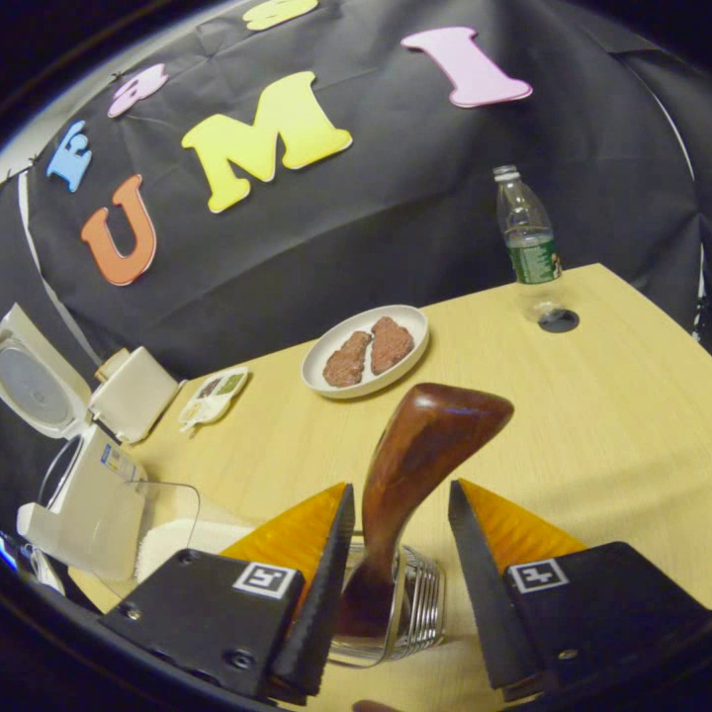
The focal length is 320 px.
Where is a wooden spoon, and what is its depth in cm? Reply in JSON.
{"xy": [416, 438], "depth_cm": 8.6}
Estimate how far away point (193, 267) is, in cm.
62.4
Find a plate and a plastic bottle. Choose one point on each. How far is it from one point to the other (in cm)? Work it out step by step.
Plate: pixel (407, 317), depth ≈ 49.0 cm
Plastic bottle: pixel (522, 214), depth ≈ 30.2 cm
Difference across the image ≈ 16.6 cm
Depth difference = 49.0 − 30.2 = 18.8 cm
Total distance = √(difference across the image² + depth difference²) = √(16.6² + 18.8²) = 25.1 cm
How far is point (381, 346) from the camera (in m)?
0.46
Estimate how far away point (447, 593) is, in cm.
16.0
